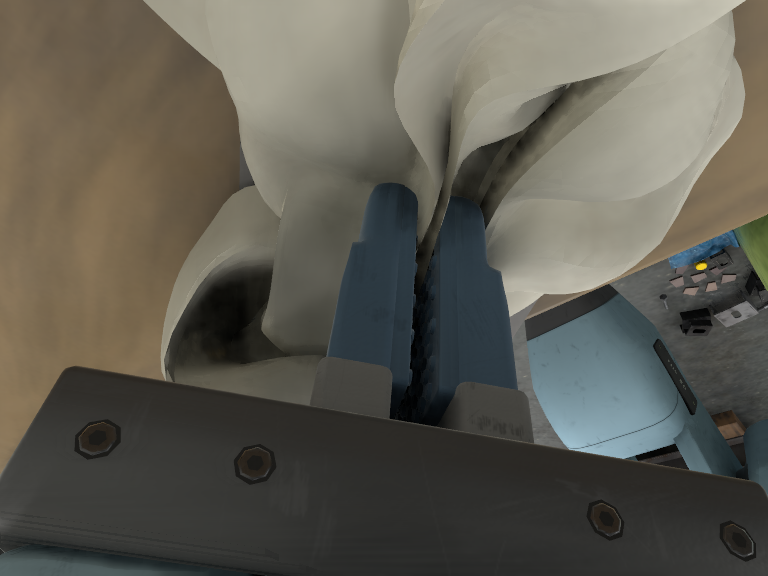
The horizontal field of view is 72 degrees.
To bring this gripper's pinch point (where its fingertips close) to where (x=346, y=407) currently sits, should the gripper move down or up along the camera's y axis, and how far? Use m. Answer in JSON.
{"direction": "down", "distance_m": 0.026}

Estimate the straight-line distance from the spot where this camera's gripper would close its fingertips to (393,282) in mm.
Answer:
38

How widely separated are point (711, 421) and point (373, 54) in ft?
2.289

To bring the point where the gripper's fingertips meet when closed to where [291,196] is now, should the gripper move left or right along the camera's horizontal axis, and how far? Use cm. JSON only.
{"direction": "left", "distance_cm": 2.8}

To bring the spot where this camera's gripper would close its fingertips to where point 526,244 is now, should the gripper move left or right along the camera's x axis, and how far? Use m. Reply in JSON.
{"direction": "right", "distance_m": 0.026}

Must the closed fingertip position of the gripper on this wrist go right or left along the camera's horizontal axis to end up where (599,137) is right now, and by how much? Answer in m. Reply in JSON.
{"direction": "right", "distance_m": 0.029}

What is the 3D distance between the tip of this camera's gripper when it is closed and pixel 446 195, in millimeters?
34

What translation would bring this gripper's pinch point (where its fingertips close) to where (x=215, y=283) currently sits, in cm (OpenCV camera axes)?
(-5.3, 0.8, 1.4)

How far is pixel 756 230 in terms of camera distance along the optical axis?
105.7 centimetres

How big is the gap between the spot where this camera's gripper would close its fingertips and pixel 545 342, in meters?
0.512

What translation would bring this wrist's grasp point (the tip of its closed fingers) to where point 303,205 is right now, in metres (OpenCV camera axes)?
(-0.025, -0.010, -0.008)

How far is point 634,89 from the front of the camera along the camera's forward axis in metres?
0.081

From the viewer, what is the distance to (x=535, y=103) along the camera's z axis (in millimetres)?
94

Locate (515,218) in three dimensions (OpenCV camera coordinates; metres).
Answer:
(0.029, -0.015, 0.116)

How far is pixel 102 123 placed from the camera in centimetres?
13.9

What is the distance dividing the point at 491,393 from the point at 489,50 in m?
0.054

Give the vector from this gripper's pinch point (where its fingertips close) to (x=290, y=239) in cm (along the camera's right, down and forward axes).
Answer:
(-2.9, -0.2, -0.6)

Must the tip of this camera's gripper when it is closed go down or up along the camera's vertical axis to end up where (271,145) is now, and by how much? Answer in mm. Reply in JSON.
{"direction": "up", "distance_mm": 19}

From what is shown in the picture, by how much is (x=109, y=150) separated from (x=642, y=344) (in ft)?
1.809

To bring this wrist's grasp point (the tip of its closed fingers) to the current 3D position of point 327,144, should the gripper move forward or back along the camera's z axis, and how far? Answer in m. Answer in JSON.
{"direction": "back", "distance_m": 0.033}
